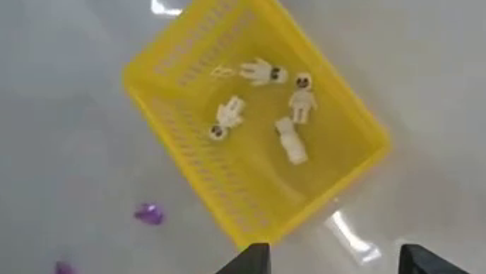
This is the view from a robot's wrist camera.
If a robot wrongly reported which side of the small purple cone-shaped trinket at <150, 213> the small white trinket at <256, 69> is on, what did it report, left or right?
Answer: Left.
Suppose someone at the camera is told the small white trinket at <256, 69> is rightward of the small purple cone-shaped trinket at <150, 213>. Were they told the truth?
Answer: Yes.
